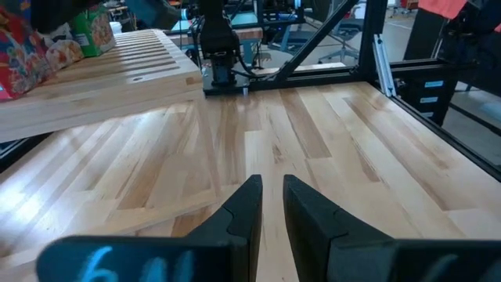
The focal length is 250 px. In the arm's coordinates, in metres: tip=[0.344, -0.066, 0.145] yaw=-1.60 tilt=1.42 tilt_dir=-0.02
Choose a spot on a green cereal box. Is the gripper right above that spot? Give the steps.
Green cereal box: at (91, 28)
Going straight down, the gripper lands: below the image
Error right in the image ≈ -0.208 m
Error up in the image ≈ 0.260 m
Image right, in the arm's axes = (cos(yaw), sin(yaw)) = (cos(-1.60), sin(-1.60)) = (-0.029, -1.000)
Image up, in the arm's axes = (-sin(yaw), cos(yaw)) = (1.000, -0.029)
Move = error right × image right + error up × image up = -0.208 × (-0.029, -1.000) + 0.260 × (1.000, -0.029) = (0.266, 0.200) m
Target = tip + move = (0.344, -0.066) + (0.266, 0.200) = (0.610, 0.134) m
Distance to move = √(0.266² + 0.200²) = 0.333 m
Lined up (within 0.02 m)? 0.333 ≥ 0.02, so no
